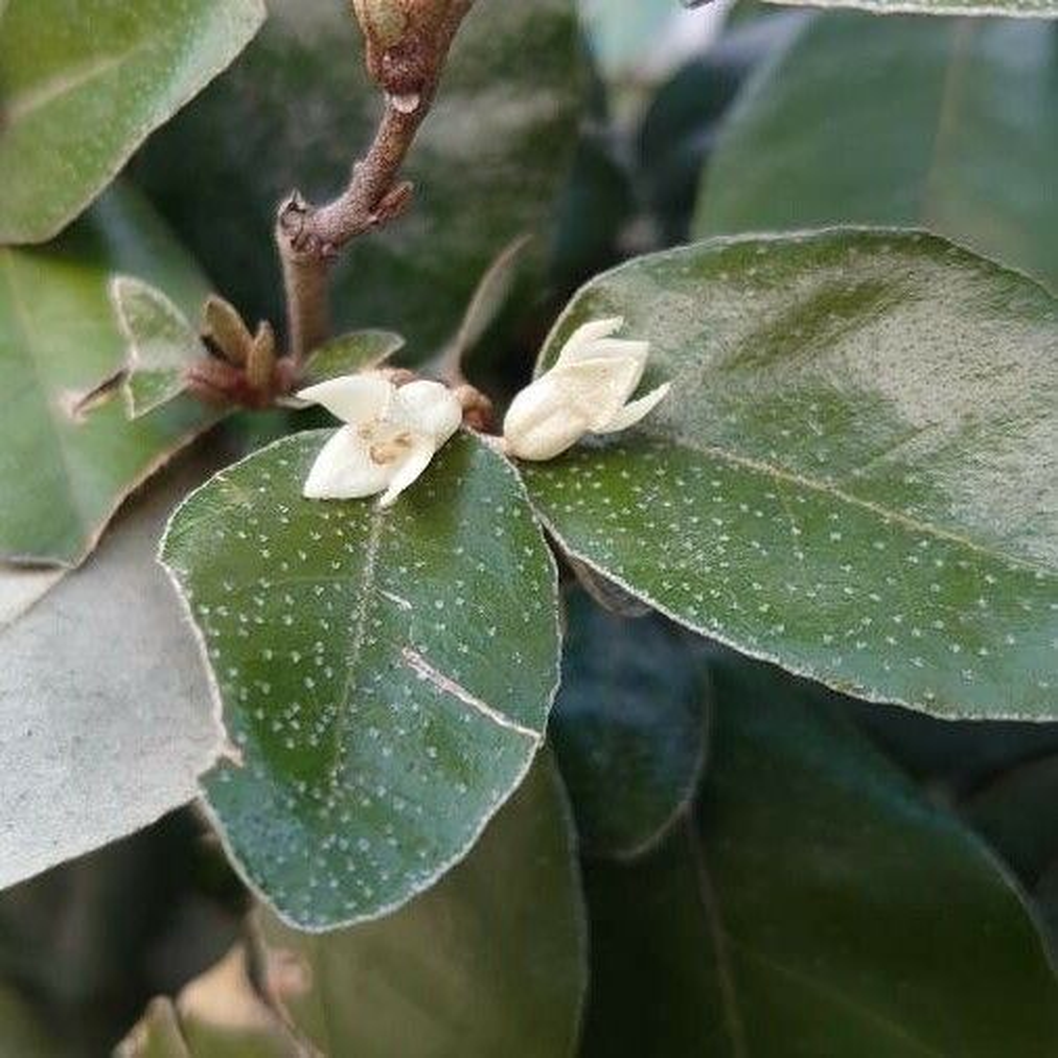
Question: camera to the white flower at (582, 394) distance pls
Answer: 189 millimetres.

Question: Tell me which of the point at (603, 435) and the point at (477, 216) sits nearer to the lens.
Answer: The point at (603, 435).

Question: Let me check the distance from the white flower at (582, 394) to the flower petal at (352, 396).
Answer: 17 millimetres.

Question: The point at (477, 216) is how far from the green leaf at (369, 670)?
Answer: 71 millimetres.

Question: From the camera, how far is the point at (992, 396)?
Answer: 186 millimetres.

